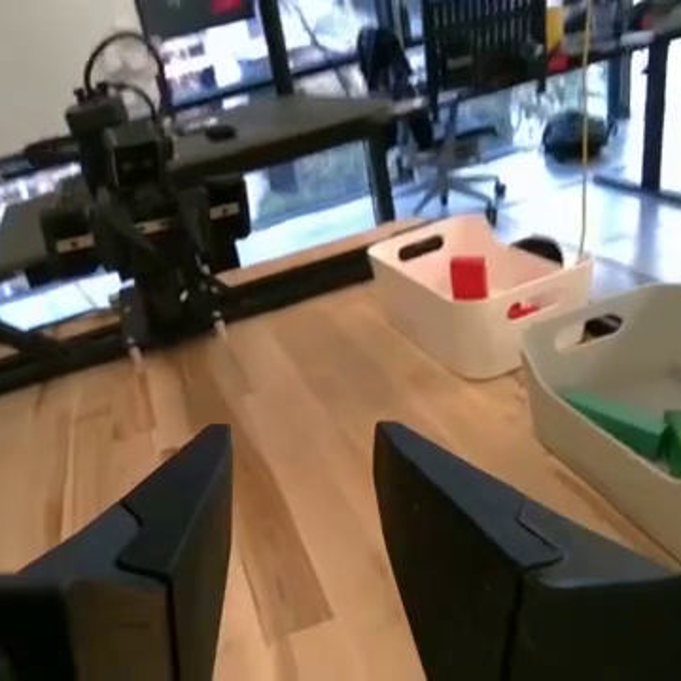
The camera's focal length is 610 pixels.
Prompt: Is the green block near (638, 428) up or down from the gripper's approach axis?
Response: Move the gripper down.

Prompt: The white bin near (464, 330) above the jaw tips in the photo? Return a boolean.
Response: True.

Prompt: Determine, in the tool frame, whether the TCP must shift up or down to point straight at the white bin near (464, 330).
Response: Shift down.

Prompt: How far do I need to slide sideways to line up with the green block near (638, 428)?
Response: 9.7 in to the right, roughly.

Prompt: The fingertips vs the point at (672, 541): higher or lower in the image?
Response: The fingertips are higher in the image.

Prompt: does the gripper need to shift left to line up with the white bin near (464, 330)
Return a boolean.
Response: false

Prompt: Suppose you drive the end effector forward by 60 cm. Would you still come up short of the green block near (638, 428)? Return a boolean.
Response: false

